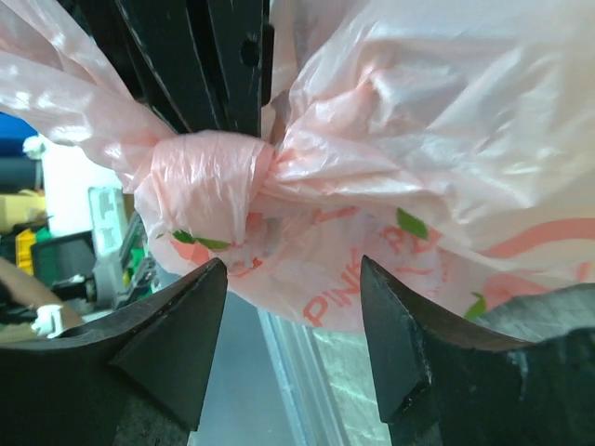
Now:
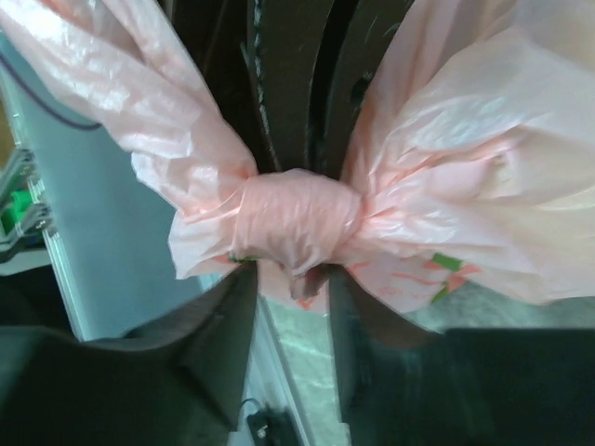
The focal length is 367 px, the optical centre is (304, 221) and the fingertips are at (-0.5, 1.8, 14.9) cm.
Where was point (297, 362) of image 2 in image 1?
[347, 409]
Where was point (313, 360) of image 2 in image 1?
[362, 406]
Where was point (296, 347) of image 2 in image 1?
[344, 391]
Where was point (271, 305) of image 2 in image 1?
[320, 344]
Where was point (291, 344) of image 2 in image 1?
[340, 388]
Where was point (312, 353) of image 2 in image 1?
[361, 399]
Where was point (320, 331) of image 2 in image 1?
[366, 373]
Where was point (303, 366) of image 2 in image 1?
[353, 413]
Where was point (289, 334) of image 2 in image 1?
[338, 378]
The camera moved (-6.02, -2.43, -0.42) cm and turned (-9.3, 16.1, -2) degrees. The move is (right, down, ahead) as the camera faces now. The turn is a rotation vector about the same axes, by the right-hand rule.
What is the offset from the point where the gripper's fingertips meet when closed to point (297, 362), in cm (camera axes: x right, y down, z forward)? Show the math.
Match in image 1: (347, 409)
Lens distortion: small
With the camera's turn undone = (347, 409) rotated by (9.3, -16.1, 2) degrees = (238, 340)
Shift in x = 238 - 297 = -59 px
Pixels from centre = 238 - 304 = -66 px
Depth = (focal length * move right - pixels from centre * move ahead) / shift = (367 * (-6.02) - (-66) * (-0.42)) / (-59) = (-2209.34 - 27.72) / (-59) = -2237.06 / (-59) = 37.9 cm
Right of the camera: about -0.7 cm
Down from the camera: about 14.8 cm
From the fingertips = (right, down, depth) - fingertips = (-0.7, 14.8, 37.9) - (-0.5, 1.8, 14.9) = (-0.2, 13.0, 23.0) cm
Would the fingertips close on that exact spot? no
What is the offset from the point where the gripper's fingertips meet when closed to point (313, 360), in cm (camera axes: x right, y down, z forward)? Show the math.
Match in image 1: (362, 406)
Lens distortion: small
With the camera's turn undone = (362, 406) rotated by (9.3, -16.1, 2) degrees = (252, 336)
Shift in x = 252 - 313 = -61 px
Pixels from centre = 252 - 304 = -52 px
Depth = (focal length * move right - pixels from centre * move ahead) / shift = (367 * (-6.02) - (-52) * (-0.42)) / (-61) = (-2209.34 - 21.84) / (-61) = -2231.18 / (-61) = 36.6 cm
Right of the camera = (x - centre x) * depth / focal length = (313 - 304) * 36.6 / 367 = 0.9 cm
Down from the camera = (y - centre y) * depth / focal length = (360 - 221) * 36.6 / 367 = 13.9 cm
From the fingertips = (right, down, depth) - fingertips = (0.9, 13.9, 36.6) - (-0.5, 1.8, 14.9) = (1.4, 12.1, 21.7) cm
Would the fingertips close on that exact spot? no
